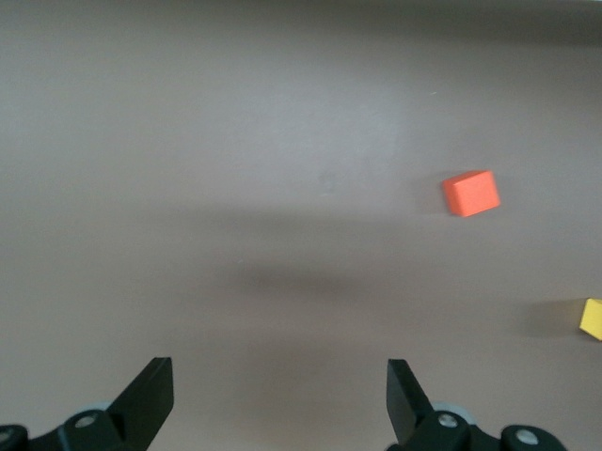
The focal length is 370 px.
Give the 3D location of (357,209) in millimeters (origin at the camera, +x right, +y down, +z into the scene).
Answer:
(79, -29, 533)

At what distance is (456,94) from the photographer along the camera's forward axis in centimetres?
49.9

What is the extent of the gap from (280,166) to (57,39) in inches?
13.87

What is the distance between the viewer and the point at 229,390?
59.4 centimetres

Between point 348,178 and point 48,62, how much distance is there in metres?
0.45

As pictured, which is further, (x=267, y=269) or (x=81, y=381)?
(x=81, y=381)

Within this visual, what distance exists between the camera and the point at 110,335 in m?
0.58

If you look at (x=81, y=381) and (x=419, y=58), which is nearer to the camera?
(x=419, y=58)

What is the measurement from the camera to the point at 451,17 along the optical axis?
481 mm

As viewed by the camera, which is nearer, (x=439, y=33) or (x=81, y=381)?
(x=439, y=33)

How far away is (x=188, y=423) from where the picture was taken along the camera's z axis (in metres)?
0.61

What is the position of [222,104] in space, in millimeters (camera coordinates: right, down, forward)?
(-114, -175, 510)

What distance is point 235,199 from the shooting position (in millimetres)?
534

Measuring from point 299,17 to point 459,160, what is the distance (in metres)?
0.29

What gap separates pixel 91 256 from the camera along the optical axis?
557 millimetres

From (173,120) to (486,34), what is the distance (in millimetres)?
444

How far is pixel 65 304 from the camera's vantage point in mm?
573

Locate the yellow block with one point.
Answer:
(593, 318)
